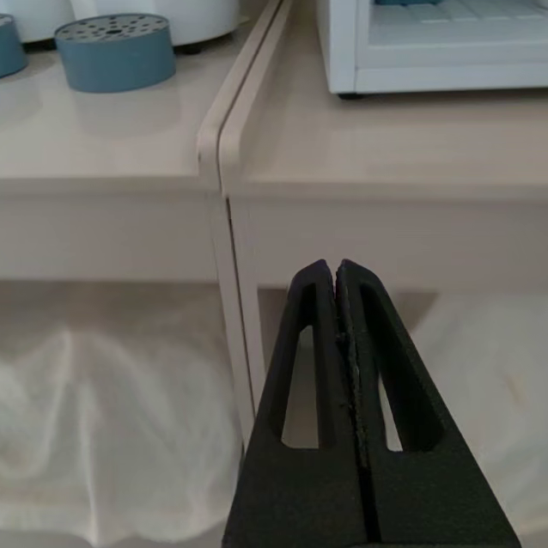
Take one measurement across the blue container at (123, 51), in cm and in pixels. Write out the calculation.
True size ~ 11.1 cm
Edges: (62, 62), (171, 43)
Size in the image = sqrt((171 - 62)**2 + (62 - 43)**2) = 111 px
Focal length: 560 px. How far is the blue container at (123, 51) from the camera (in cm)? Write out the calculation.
Distance from the camera = focal length * true size / size in the image = 560 * 11.1 / 111 = 56.0 cm
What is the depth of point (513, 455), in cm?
69.8
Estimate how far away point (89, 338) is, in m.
0.70
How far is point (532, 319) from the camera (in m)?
0.61
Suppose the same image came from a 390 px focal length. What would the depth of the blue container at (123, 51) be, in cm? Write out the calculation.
Distance from the camera = focal length * true size / size in the image = 390 * 11.1 / 111 = 39.0 cm
